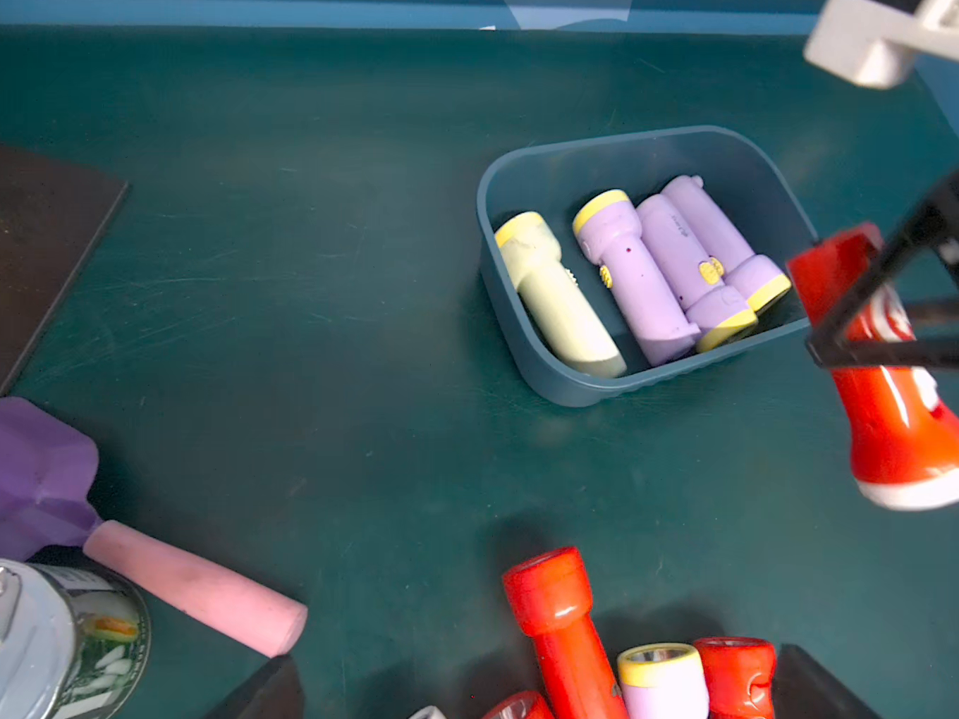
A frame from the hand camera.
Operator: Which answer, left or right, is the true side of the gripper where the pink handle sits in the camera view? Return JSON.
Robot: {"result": "left"}
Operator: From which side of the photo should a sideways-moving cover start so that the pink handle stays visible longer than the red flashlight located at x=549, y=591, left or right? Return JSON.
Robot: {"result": "right"}
